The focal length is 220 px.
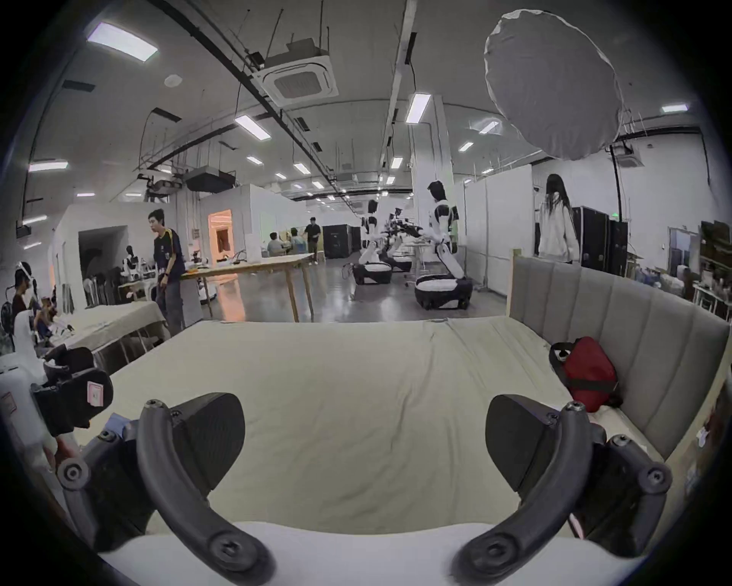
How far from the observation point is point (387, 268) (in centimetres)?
388.3

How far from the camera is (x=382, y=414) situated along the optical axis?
0.51 meters

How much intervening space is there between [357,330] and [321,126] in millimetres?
7866

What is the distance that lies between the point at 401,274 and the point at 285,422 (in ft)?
14.90

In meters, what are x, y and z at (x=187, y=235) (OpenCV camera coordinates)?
(-6.164, -1.994, 5.650)

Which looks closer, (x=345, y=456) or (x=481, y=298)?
(x=345, y=456)

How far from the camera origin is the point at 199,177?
14.902 feet

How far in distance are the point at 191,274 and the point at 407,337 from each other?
227.9 cm

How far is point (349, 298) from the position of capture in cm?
332.5

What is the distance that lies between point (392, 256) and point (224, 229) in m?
6.17

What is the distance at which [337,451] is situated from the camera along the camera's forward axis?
0.40 meters

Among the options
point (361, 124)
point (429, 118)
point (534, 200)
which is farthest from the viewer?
point (361, 124)

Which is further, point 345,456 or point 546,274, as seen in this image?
point 546,274

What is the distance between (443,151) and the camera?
194.09 inches

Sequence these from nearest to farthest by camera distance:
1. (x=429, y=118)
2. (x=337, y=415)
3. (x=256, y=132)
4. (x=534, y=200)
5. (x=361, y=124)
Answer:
(x=337, y=415)
(x=534, y=200)
(x=256, y=132)
(x=429, y=118)
(x=361, y=124)

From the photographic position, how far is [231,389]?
23.34 inches

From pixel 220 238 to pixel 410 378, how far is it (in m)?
8.52

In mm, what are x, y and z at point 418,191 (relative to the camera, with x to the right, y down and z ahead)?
(1425, -2786, 5421)

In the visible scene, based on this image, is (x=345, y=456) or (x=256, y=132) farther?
(x=256, y=132)

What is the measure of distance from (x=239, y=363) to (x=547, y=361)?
47.17 inches

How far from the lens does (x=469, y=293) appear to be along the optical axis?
2.41 metres

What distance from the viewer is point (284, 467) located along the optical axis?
0.34 m

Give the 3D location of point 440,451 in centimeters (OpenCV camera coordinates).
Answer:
(16.3, 34.6, 37.3)
